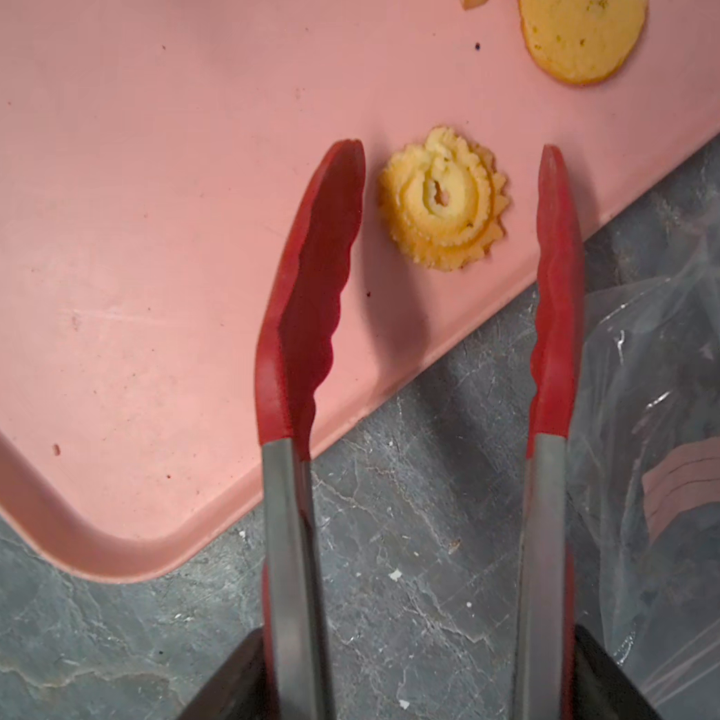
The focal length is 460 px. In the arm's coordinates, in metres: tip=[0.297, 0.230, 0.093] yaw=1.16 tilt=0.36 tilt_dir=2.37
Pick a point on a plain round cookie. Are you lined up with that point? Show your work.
Plain round cookie: at (579, 36)
Where the gripper would land: (394, 516)
Gap right in the image ≈ 0.058 m
Gap up in the image ≈ 0.152 m
Image right, in the arm's axes = (cos(yaw), sin(yaw)) = (cos(1.16), sin(1.16)) = (0.399, 0.917)
Image up, in the arm's axes = (-sin(yaw), cos(yaw)) = (-0.917, 0.399)
Move = gap right × image right + gap up × image up = 0.058 × (0.399, 0.917) + 0.152 × (-0.917, 0.399) = (-0.116, 0.114) m
Goal = tip + move = (0.297, 0.230) + (-0.116, 0.114) = (0.181, 0.344) m
Distance to move = √((-0.116)² + 0.114²) = 0.163 m
Lined up (within 0.02 m)? 0.163 ≥ 0.02, so no
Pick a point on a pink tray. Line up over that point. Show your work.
Pink tray: at (42, 170)
Where the gripper would land: (394, 516)
Gap right in the image ≈ -0.109 m
Gap up in the image ≈ 0.110 m
Image right, in the arm's axes = (cos(yaw), sin(yaw)) = (cos(1.16), sin(1.16)) = (0.399, 0.917)
Image up, in the arm's axes = (-sin(yaw), cos(yaw)) = (-0.917, 0.399)
Move = gap right × image right + gap up × image up = -0.109 × (0.399, 0.917) + 0.110 × (-0.917, 0.399) = (-0.144, -0.056) m
Goal = tip + move = (0.297, 0.230) + (-0.144, -0.056) = (0.153, 0.174) m
Distance to move = √((-0.144)² + (-0.056)²) = 0.155 m
Lined up before moving (within 0.02 m)? 0.155 ≥ 0.02, so no
